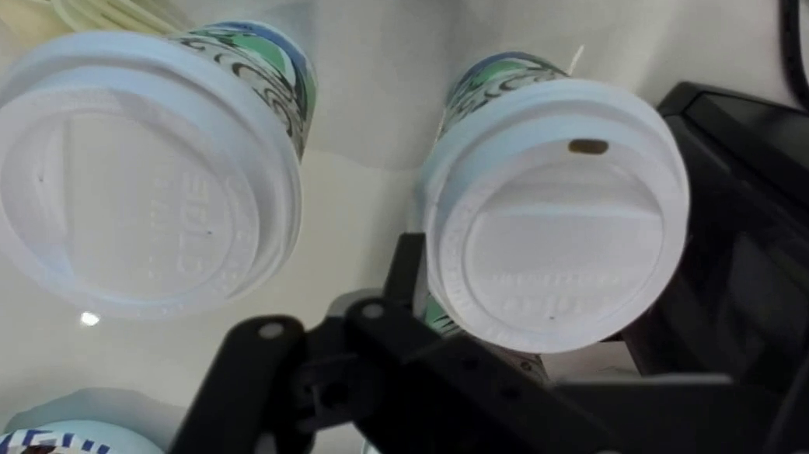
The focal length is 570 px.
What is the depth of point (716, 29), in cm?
27.4
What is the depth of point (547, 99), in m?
0.164
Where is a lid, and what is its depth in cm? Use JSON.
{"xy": [139, 202], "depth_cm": 15.9}
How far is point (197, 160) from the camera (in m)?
0.154
